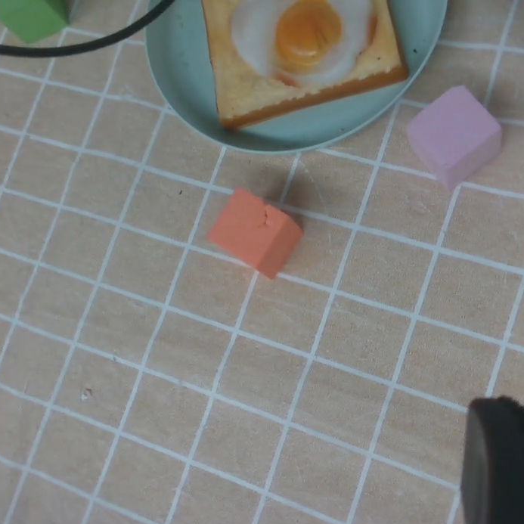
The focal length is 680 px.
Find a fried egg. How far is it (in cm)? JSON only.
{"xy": [299, 38], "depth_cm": 39.6}
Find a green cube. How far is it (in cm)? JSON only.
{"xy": [44, 23], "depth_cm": 46.9}
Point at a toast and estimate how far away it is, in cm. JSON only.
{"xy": [256, 97], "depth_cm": 40.8}
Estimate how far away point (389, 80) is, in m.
0.399
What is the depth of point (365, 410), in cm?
37.3
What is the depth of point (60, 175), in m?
0.455
